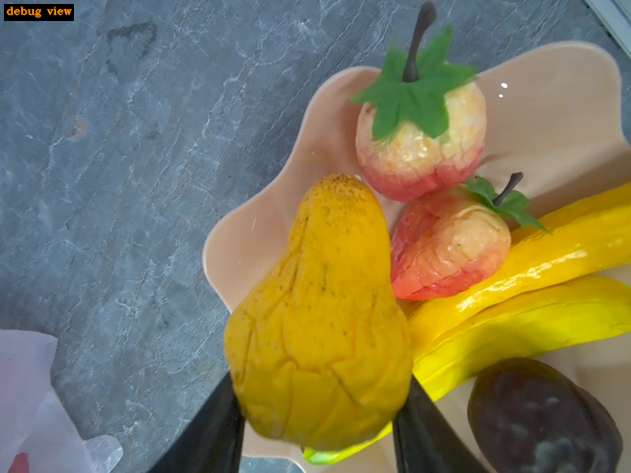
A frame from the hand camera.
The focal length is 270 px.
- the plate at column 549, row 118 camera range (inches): 4.6
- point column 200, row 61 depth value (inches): 7.5
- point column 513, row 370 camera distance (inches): 5.5
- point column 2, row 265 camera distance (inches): 9.6
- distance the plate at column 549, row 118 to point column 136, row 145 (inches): 10.3
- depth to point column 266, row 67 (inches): 7.3
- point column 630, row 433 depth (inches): 5.2
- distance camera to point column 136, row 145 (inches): 8.2
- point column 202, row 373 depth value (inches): 8.9
